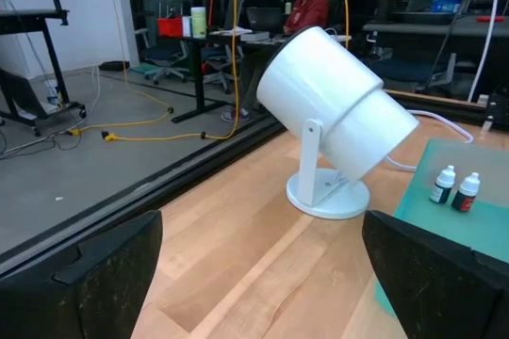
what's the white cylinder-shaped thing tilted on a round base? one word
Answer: Lamp
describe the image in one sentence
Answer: A wrist or gripper camera looks over a wooden table with a tilted white fixture on it and two little bottles on a green mat, with a cluttered workspace behind.
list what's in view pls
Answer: A white lamp, two small dropper bottles, a green mat, a wooden tabletop, gripper fingers, cords, desks and chairs.
Shift the hand to face the white cylinder lamp at (334, 104): how much over and up or down?
Answer: 0.084 metres right, 0.017 metres up
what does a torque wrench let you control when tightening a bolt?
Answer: how much torque is applied
